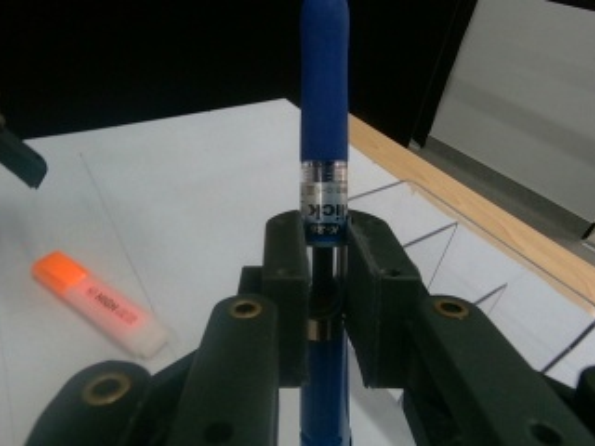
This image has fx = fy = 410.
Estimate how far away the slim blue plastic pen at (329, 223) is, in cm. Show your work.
Real size ≈ 1.0 cm
Edges: (304, 223), (346, 223)
Apparent size = 346 - 304 = 42 px
Distance = focal length * real size / apparent size = 410 * 1.0 / 42 = 9.8 cm
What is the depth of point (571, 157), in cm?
144.7
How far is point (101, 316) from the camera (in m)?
0.265
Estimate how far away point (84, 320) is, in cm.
27.5
